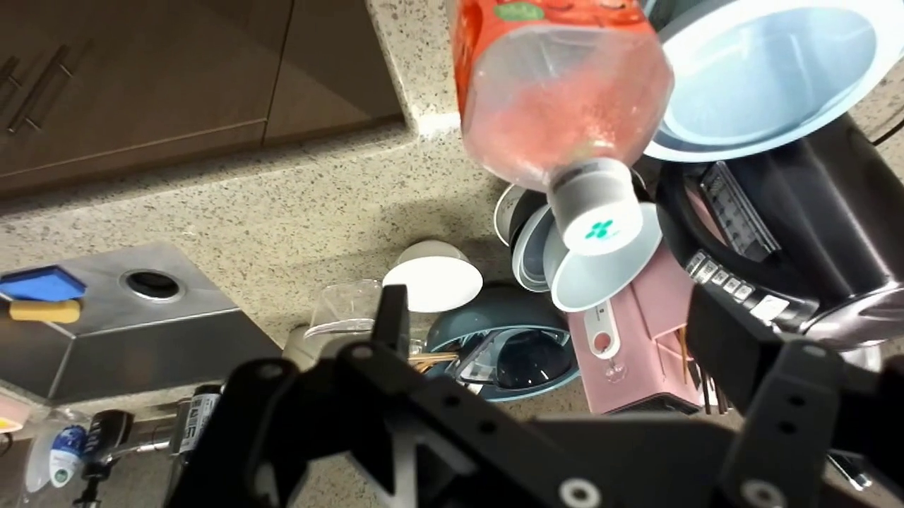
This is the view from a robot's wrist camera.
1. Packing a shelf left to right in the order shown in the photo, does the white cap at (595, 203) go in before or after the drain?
After.
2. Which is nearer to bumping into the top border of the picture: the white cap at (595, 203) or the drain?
The white cap.
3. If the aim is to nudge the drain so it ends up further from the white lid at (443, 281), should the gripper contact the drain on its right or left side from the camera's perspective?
Right.
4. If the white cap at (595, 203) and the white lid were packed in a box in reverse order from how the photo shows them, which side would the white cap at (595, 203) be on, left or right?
Left.
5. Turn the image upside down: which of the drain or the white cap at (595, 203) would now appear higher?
The drain.
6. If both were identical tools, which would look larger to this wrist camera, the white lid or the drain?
The white lid.
